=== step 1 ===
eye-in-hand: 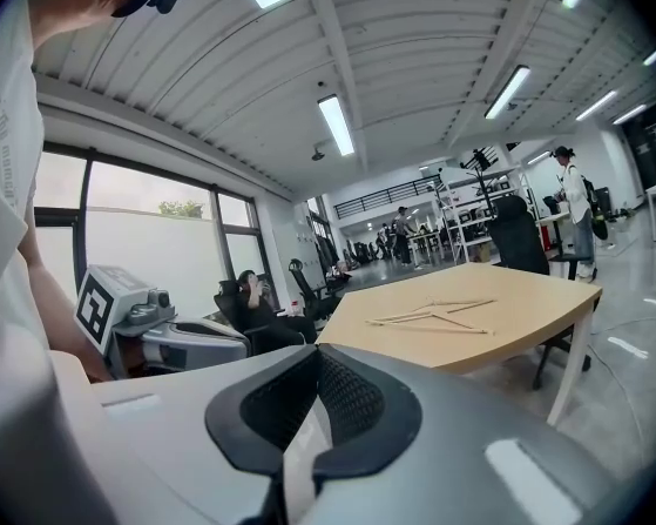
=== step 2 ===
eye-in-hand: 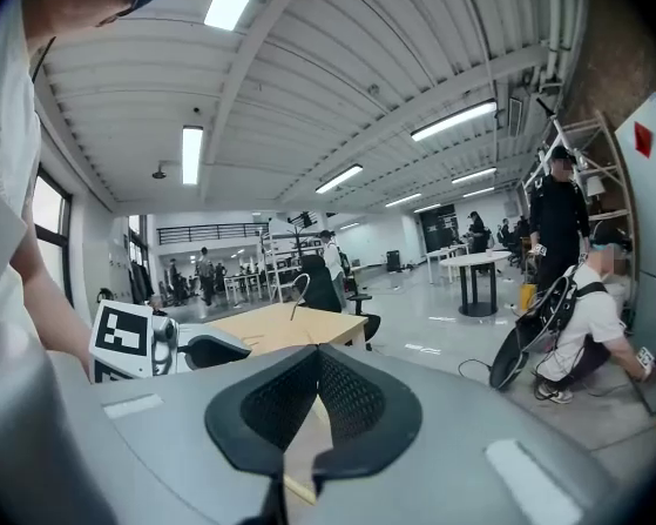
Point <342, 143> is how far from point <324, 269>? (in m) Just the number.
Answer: 2.14
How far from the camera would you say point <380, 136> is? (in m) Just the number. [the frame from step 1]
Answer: 2.63
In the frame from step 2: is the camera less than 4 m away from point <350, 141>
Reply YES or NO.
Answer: YES
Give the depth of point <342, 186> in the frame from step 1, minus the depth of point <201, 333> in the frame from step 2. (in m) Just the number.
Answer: 3.58
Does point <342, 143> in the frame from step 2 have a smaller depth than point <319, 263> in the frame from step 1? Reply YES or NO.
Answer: YES
